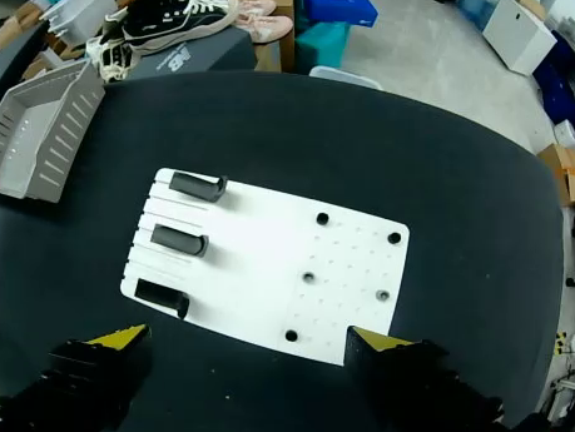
Operator: quick q: the board near <268, 266> farther from cam than pixel <422, 133>?
Robot: no
Operator: From where the camera stands, is pixel <269, 311> or pixel <331, 145> closer?
Robot: pixel <269, 311>
Operator: Need depth of pixel <55, 312> from the camera. (in cm) Roughly is fine.
Robot: approximately 25 cm
Operator: Not the pixel distance, the real one: how far is the board near <268, 266> from pixel <269, 311>? (in cm) Roughly is fine.
Robot: approximately 5 cm
Operator: What's the 3D distance pixel <50, 262> to pixel <422, 133>? (in cm) Roughly is fine.
Robot: approximately 56 cm
Operator: Is it more than 10 cm from the camera to pixel <444, 263>?
Robot: yes
Operator: Let me know the depth of pixel <452, 173>. (in cm) Roughly is fine.
Robot: approximately 30 cm
Operator: How far back from the lens is pixel <50, 262>? (in cm) Roughly is fine.
Robot: approximately 27 cm
